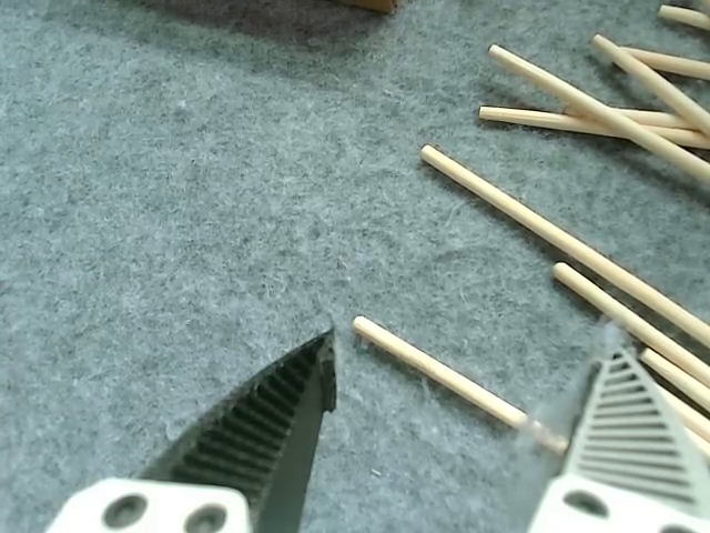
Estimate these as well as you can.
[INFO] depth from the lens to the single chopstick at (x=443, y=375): 16 cm.
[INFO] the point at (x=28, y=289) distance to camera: 20 cm.
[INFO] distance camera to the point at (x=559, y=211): 18 cm.
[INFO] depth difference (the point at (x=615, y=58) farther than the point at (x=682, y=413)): 4 cm.
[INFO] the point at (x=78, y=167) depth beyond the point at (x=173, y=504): 14 cm.
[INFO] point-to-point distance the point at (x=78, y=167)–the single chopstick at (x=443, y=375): 17 cm.
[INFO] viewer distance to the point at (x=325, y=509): 16 cm.
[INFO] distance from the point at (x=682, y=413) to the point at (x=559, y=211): 8 cm.
